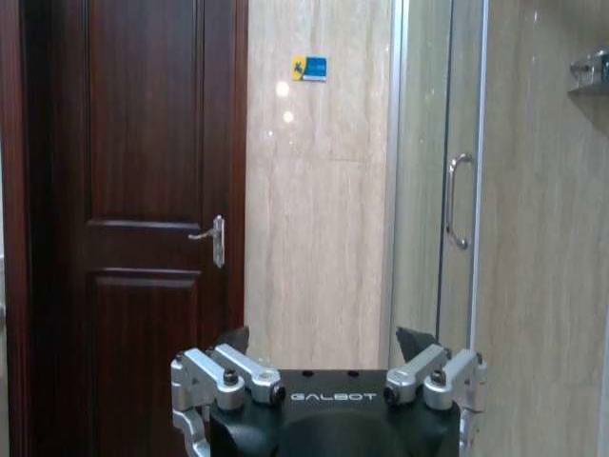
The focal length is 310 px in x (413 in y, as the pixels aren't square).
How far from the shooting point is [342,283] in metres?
1.125

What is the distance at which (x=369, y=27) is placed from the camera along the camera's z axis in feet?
3.569

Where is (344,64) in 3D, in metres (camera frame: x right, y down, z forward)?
(0.128, -0.447, 1.090)

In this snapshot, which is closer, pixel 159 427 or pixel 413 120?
pixel 413 120

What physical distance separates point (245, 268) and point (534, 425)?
3.419 ft

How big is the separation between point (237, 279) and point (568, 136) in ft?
3.729

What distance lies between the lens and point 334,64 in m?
1.088

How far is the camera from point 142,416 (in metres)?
1.220

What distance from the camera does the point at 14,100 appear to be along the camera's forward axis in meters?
1.016

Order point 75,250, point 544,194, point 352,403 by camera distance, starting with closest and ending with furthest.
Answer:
1. point 352,403
2. point 544,194
3. point 75,250

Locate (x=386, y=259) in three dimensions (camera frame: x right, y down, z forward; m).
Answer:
(0.280, 0.068, 1.111)

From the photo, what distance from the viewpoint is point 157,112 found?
115.0cm

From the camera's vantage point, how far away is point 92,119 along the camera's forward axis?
113.9 centimetres

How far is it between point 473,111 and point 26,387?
5.061 feet

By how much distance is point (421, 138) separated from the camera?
3.481 feet

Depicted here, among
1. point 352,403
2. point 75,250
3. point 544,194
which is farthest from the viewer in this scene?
point 75,250

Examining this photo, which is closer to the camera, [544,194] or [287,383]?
[287,383]

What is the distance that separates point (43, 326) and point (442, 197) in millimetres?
1399

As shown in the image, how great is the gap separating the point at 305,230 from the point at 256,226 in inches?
6.90

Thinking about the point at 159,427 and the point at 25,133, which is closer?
the point at 25,133

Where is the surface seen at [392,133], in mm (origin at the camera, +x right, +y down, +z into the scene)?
(297, -266, 1097)

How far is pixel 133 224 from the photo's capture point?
1.169 m

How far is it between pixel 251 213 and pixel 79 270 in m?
0.691
